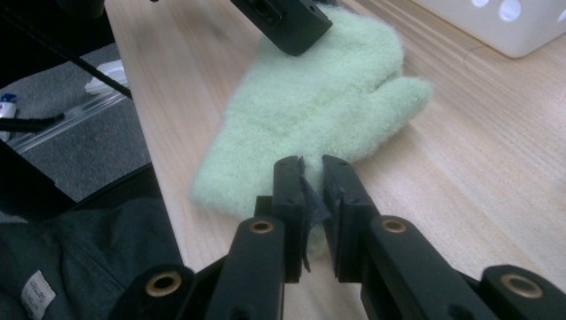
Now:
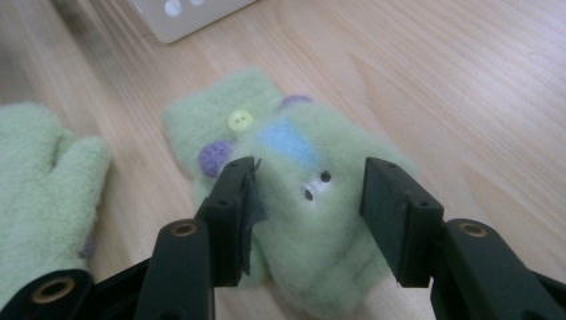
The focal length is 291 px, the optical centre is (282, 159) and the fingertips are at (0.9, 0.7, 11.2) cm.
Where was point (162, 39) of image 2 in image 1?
[509, 52]
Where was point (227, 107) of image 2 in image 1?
out of view
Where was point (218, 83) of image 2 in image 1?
out of view
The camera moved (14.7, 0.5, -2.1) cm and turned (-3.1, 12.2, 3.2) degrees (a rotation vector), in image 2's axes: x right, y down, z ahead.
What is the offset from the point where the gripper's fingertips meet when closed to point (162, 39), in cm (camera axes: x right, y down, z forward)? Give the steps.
Match in image 1: (509, 52)
Lens distortion: small
Without the rotation = (509, 52) rotated by (3.1, -12.2, -3.2) degrees = (420, 39)
Parallax in x = 420 - 162 = 258 px
Pixels from centre = 420 - 282 = 138 px
Depth = (focal length * move right - pixels from centre * move ahead) / parallax = (291 * 14.7 - 138 * (-2.1)) / 258 = (4277.7 - (-289.8)) / 258 = 4567.5 / 258 = 17.7 cm
Right of the camera = (x - centre x) * depth / focal length = (162 - 282) * 17.7 / 291 = -7.3 cm
Down from the camera = (y - centre y) * depth / focal length = (39 - 159) * 17.7 / 291 = -7.3 cm
Offset = (right, down, depth) - fingertips = (-7.3, -7.3, 17.7) - (0.9, 0.7, 11.2) = (-8.2, -8.0, 6.5) cm
Between the fingers? no
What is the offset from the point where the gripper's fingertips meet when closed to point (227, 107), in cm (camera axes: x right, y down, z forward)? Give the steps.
Match in image 1: out of view, so can't triangulate
Estimated depth ~ 13.0 cm
Right of the camera = (x - centre x) * depth / focal length = (227 - 282) * 13.0 / 291 = -2.5 cm
Down from the camera = (y - centre y) * depth / focal length = (107 - 159) * 13.0 / 291 = -2.3 cm
Offset = (right, down, depth) - fingertips = (-2.5, -2.3, 13.0) - (0.9, 0.7, 11.2) = (-3.4, -3.0, 1.8) cm
Between the fingers? no
